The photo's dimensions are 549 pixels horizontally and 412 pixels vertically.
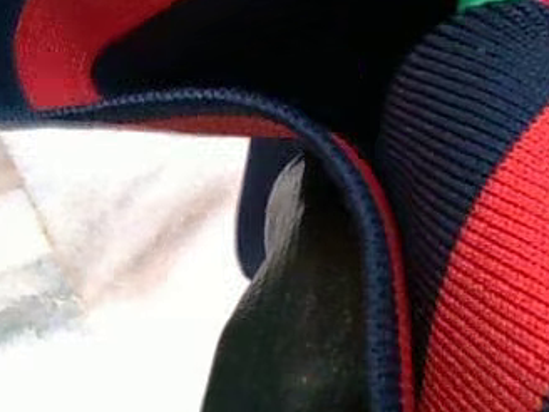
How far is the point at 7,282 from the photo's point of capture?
0.884 meters

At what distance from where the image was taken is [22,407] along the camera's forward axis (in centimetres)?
81.9

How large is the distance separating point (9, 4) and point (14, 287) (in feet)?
2.825

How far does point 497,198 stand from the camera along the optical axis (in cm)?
5.3

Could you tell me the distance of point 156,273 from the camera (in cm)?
88.6

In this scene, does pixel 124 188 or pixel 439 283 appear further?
pixel 124 188

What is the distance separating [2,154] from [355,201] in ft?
3.202

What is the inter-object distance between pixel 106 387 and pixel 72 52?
0.797 metres

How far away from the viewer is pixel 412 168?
5.8 cm

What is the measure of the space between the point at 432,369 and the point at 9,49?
0.057 metres

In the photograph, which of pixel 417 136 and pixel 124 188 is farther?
pixel 124 188

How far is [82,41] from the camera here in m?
0.079

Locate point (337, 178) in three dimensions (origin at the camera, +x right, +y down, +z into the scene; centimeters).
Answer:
(0.6, -0.3, 6.4)

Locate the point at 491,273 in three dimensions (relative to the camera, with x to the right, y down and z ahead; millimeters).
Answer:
(17, 5, 52)

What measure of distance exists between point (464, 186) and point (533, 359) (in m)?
0.014

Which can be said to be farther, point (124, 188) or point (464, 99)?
point (124, 188)

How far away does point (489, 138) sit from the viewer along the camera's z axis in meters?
0.054

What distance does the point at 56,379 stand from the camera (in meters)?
0.832

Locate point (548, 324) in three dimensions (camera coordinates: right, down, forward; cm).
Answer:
(2.1, 0.9, 5.1)

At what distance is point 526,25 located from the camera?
0.190 ft
